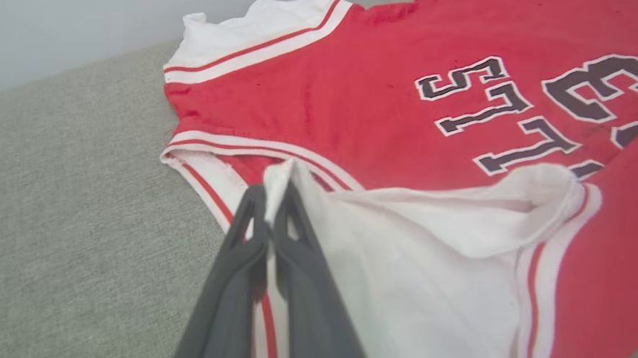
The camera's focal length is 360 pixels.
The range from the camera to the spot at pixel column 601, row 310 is 15 cm.
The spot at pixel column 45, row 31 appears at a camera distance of 39 cm.
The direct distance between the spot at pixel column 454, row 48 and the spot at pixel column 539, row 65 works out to 6 cm.
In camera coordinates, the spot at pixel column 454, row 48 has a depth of 27 cm.
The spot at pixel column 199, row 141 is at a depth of 20 cm.
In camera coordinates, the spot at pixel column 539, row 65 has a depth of 25 cm.
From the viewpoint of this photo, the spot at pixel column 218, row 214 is 18 cm away.
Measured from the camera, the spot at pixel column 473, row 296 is 15 cm away.
